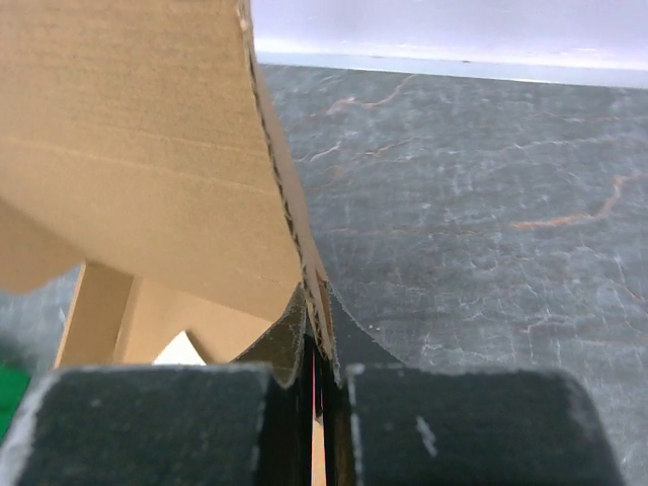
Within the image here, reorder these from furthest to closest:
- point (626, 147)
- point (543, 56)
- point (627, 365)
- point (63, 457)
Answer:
1. point (543, 56)
2. point (626, 147)
3. point (627, 365)
4. point (63, 457)

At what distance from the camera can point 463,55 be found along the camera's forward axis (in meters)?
0.442

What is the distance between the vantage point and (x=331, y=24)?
46.4cm

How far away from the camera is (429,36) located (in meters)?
0.440

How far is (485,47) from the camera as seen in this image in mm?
429

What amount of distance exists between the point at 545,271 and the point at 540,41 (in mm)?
243

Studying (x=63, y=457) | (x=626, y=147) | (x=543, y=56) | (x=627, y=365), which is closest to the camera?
(x=63, y=457)

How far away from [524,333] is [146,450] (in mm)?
365

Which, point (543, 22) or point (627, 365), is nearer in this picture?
point (627, 365)

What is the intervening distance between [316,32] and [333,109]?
0.106 m

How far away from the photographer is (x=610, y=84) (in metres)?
0.393

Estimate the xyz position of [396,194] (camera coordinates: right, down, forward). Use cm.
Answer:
(7.6, -5.0, 40.8)

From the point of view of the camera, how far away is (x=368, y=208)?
0.410m

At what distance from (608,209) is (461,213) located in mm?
127

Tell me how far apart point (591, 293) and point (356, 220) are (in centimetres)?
21.9

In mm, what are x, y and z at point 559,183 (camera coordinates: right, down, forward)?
(225, -57, 372)

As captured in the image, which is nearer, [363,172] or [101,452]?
[101,452]

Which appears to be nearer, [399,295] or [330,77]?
[399,295]

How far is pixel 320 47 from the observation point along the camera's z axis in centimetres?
49.2

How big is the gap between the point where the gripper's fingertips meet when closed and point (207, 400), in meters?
0.117

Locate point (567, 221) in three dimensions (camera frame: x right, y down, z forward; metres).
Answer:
(0.225, -0.020, 0.360)

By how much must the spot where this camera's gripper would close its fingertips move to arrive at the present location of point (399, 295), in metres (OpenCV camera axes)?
(0.075, 0.030, 0.224)

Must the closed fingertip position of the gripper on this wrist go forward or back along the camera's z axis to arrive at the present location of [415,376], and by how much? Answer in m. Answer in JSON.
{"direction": "back", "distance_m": 0.116}

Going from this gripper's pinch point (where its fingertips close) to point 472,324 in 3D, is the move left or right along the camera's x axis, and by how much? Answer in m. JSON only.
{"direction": "right", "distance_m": 0.135}

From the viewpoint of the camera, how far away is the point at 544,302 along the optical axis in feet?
1.122

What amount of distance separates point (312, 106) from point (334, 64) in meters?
0.065

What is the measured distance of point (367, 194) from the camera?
0.415m
